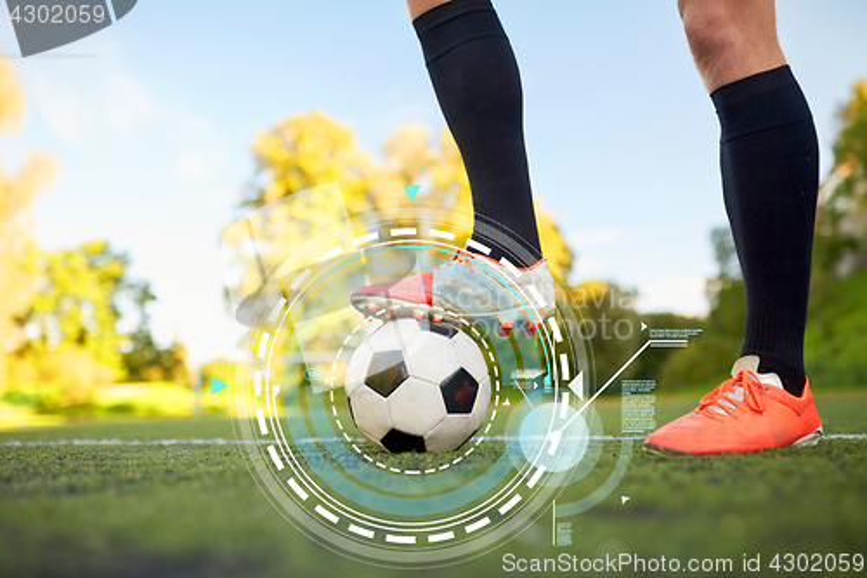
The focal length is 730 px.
How much distance separates the camera from the black sock at <770, 212>? Reply in plain English.
1067 mm from the camera.
What's the distance from my viewpoint to point <488, 66>? Reply in plain English.
It's 1097 mm away.
What's the depth to point <449, 412>? Reply in plain English.
About 1070 mm from the camera.
